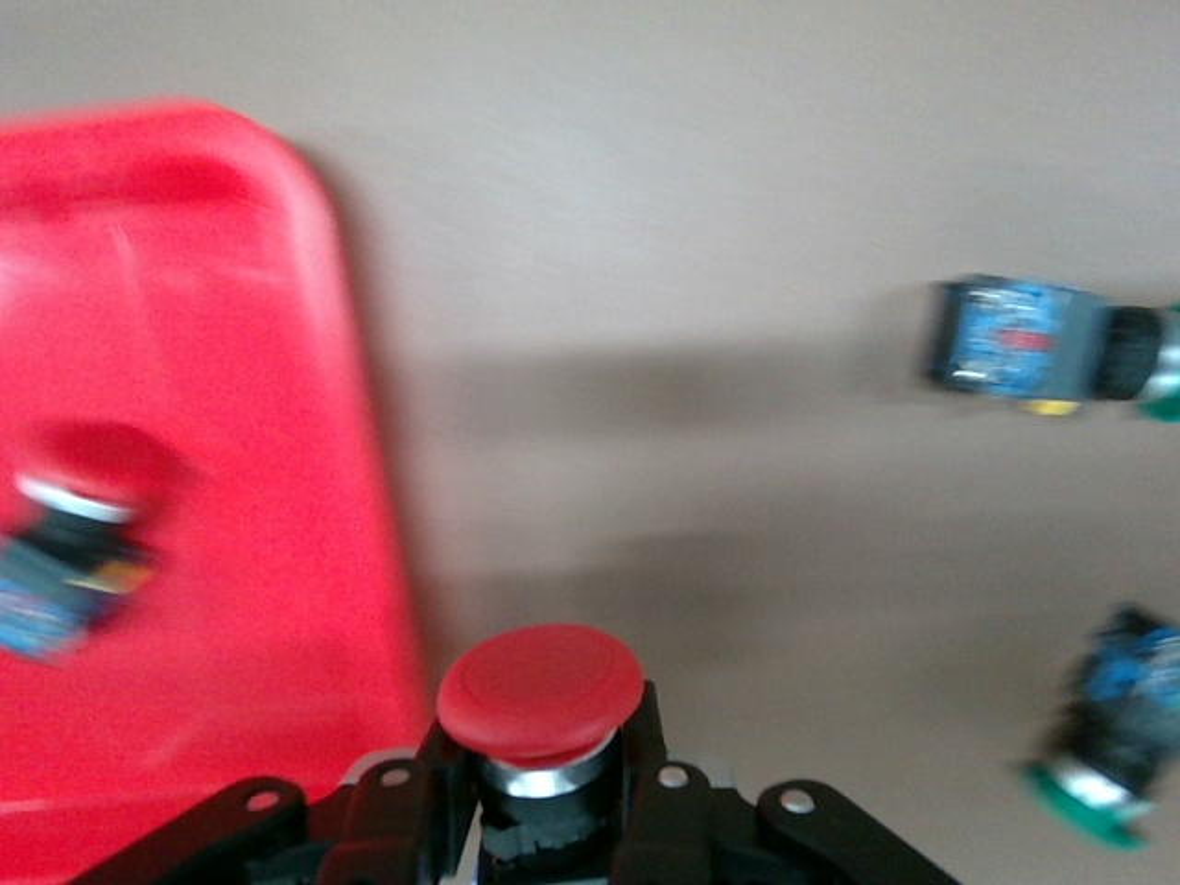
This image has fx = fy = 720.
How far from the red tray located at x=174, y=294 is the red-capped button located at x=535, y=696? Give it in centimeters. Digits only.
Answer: 19.5
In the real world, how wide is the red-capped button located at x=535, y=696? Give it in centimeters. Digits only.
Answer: 3.8
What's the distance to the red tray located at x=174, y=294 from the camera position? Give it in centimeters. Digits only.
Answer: 23.9
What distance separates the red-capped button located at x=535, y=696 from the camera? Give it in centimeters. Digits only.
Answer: 13.2
